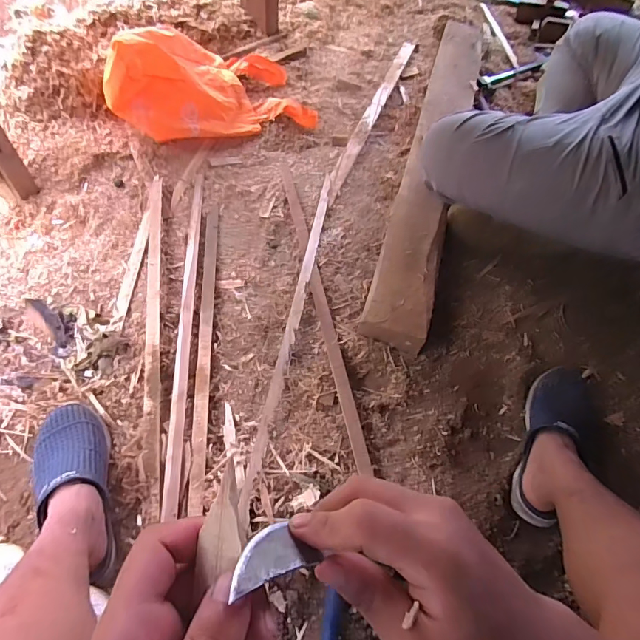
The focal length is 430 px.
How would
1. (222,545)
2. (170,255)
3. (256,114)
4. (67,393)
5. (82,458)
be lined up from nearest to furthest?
(222,545) < (82,458) < (67,393) < (170,255) < (256,114)

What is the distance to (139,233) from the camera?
923mm

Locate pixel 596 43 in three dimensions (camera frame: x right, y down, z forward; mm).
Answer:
(599, -597, 940)

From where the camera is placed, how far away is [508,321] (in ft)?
2.795

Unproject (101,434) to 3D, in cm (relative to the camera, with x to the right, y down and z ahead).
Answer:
(-34.1, 17.9, 67.8)

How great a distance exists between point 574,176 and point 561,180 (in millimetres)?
19

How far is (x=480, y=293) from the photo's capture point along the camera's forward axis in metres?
0.894

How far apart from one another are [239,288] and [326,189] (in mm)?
338

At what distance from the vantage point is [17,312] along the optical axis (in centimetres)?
82.2

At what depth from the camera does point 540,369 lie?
0.787 meters

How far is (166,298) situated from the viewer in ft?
2.798

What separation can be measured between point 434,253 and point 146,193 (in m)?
0.653

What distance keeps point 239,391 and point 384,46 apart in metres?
1.219

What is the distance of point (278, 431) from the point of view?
0.731 metres

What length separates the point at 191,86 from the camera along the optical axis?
103.1 centimetres

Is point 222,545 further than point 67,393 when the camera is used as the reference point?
No

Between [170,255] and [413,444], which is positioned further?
[170,255]

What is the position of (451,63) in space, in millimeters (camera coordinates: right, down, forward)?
(369, -721, 1223)

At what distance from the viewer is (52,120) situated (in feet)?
3.287

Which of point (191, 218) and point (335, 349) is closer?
point (335, 349)

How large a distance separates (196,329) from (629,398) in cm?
80.3

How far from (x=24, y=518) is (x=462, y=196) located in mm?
908

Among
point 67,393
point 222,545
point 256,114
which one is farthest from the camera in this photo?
point 256,114
